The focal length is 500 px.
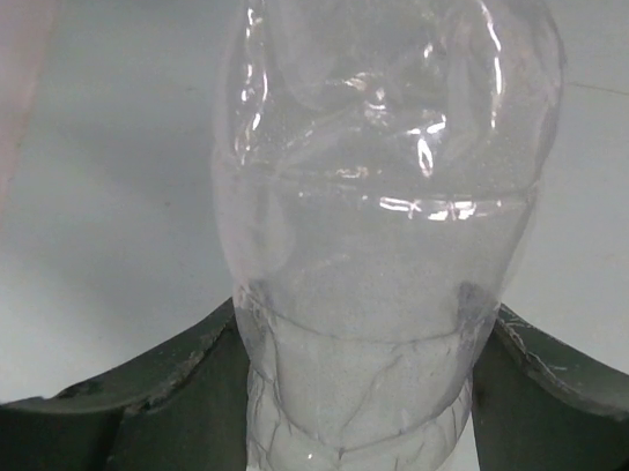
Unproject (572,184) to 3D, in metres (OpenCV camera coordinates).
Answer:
(0.155, -0.031, 0.281)

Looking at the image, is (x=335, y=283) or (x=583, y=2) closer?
(x=335, y=283)

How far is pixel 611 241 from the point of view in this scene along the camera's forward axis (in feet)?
0.878

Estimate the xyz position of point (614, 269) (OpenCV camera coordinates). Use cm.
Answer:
(17.2, 2.0, 26.5)

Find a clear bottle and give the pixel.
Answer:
[385,186]

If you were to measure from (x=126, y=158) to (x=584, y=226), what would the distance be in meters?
0.410

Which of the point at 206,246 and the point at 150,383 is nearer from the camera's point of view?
the point at 150,383

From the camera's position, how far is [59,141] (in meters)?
0.562

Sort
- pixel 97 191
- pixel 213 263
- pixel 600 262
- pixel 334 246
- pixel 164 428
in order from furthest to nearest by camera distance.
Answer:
pixel 97 191 > pixel 213 263 > pixel 600 262 > pixel 334 246 > pixel 164 428

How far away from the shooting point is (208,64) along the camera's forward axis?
1.489 feet

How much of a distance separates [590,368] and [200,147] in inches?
16.06

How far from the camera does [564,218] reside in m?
0.282

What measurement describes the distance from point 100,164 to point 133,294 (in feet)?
0.465

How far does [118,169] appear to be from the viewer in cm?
50.3

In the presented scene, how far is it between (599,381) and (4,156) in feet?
2.209

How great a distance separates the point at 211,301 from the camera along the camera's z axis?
1.382 feet

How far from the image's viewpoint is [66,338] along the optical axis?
1.693 ft

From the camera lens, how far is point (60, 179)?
0.552 meters
